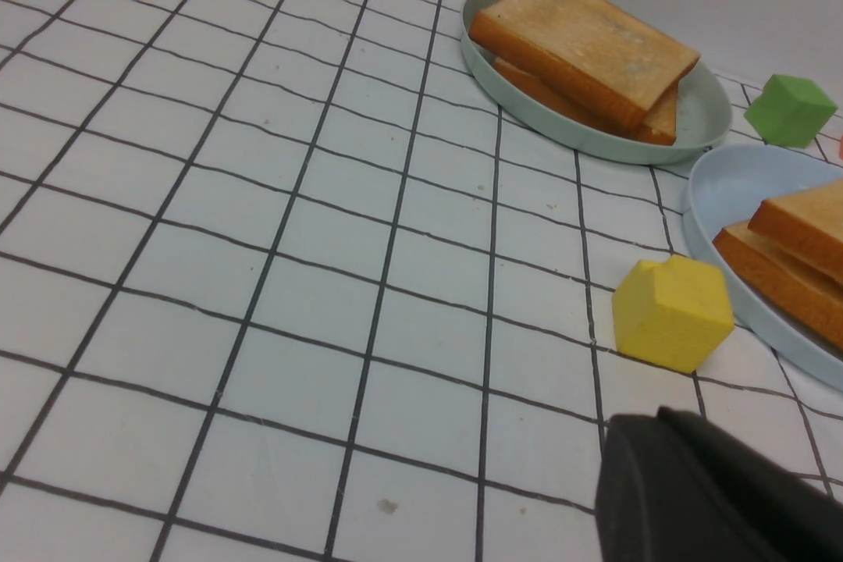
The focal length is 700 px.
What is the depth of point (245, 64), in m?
0.379
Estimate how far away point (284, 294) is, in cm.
27.9
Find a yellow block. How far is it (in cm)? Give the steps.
Location: (670, 311)
Opposite edges: (614, 292), (731, 331)
Apparent span = √((731 - 614)² + (331 - 292)²) = 123 px
Physical span ≈ 5.1 cm
Distance from the camera = focal length · physical span / apparent span = 700 · 5.1 / 123 = 29.0 cm
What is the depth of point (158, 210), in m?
0.291
